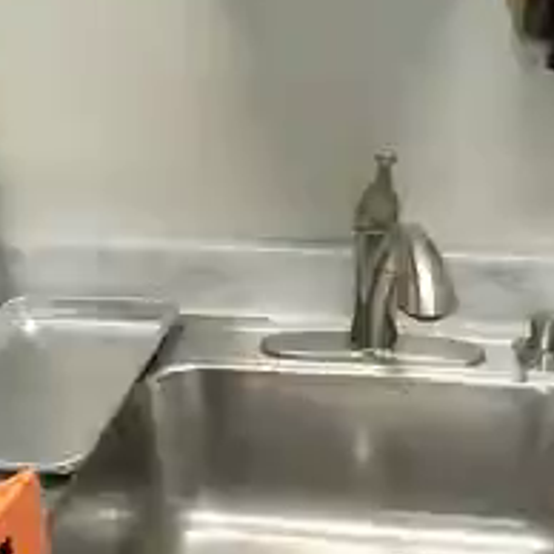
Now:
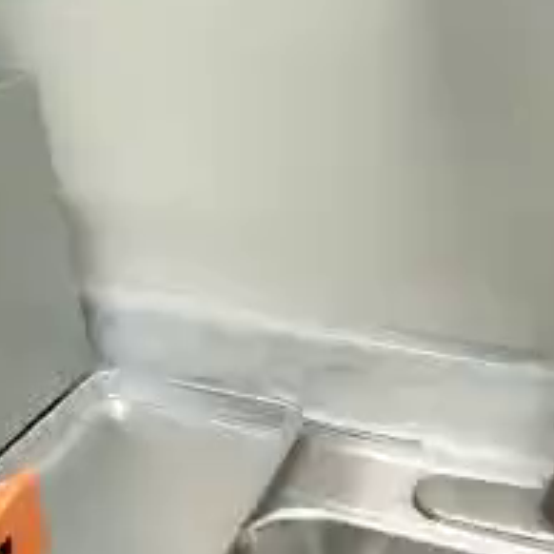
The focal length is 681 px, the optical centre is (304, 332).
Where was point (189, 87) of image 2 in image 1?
[61, 55]
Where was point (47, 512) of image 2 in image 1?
out of view
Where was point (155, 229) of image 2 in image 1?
[43, 176]
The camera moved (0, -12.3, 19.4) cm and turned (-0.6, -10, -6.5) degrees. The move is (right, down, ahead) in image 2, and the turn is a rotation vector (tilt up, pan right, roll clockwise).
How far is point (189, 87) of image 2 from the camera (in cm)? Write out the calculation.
Match in image 1: (61, 55)
Lens distortion: small
With the camera's turn undone = (61, 55) rotated by (0.6, 10, 6.5) degrees = (219, 40)
Disparity in y = 40 - 87 = -47 px
Pixels from centre = 40 - 332 = -292 px
Depth = (focal length × move down - pixels from centre × move ahead) / disparity = (681 × (-12.3) - (-292) × 19.4) / (-47) = (-8376.3 - (-5664.8)) / (-47) = -2711.5 / (-47) = 57.7 cm
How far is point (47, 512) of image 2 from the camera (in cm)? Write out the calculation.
Match in image 1: out of view, so can't triangulate
Estimated depth ≈ 55.9 cm
